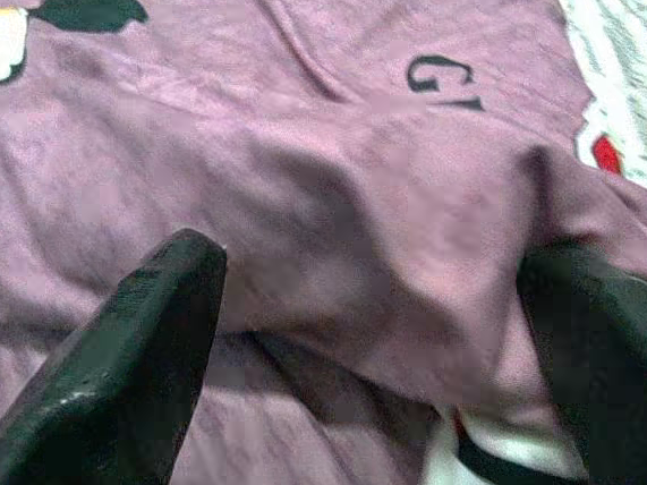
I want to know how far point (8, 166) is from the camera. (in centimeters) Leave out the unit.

15.5

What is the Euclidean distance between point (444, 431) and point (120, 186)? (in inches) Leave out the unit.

4.2

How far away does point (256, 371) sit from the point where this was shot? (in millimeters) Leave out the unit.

151

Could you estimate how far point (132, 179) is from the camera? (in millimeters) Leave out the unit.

124

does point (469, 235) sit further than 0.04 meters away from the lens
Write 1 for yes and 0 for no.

1

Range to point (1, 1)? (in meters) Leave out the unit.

0.382

